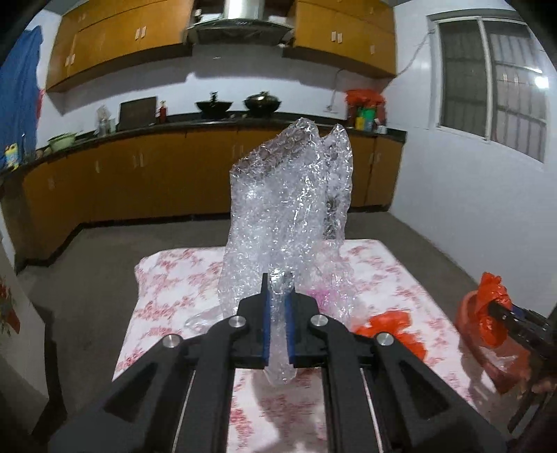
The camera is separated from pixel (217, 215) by 5.5 ft.
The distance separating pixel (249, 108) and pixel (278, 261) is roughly 5.6 ft.
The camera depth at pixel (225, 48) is 4.6 ft.
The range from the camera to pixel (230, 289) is 0.4 ft.
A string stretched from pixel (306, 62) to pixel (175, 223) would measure 6.4 ft.
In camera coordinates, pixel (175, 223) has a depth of 5.1 ft.
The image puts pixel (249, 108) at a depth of 4.9 ft.
